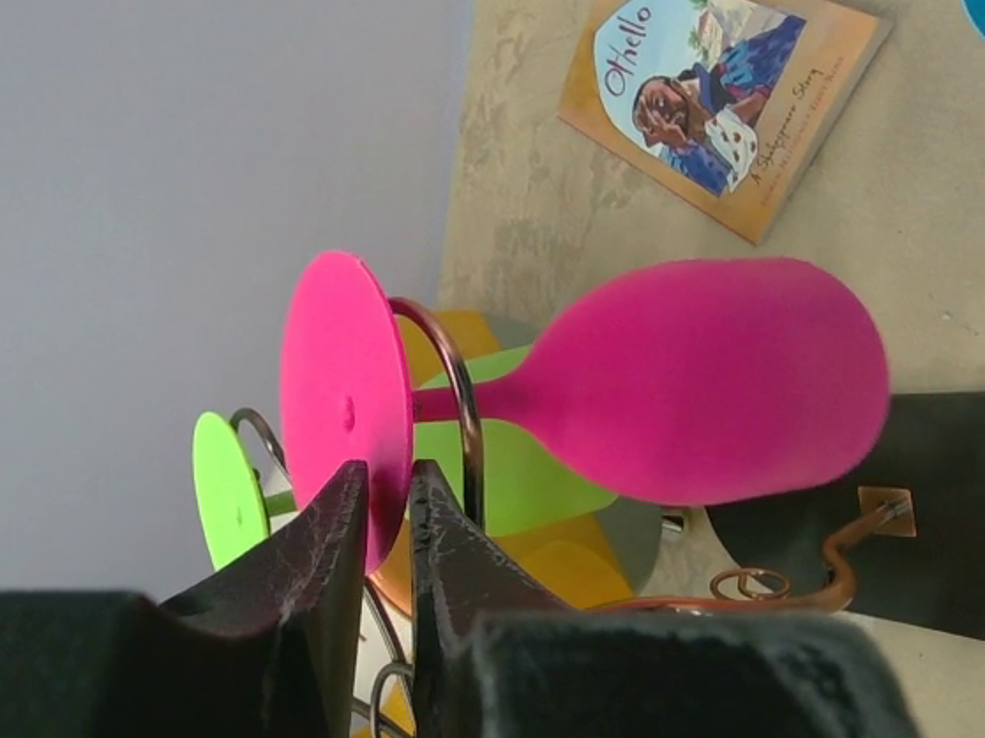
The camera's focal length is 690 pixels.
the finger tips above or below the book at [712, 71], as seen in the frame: below
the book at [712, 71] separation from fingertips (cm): 38.4
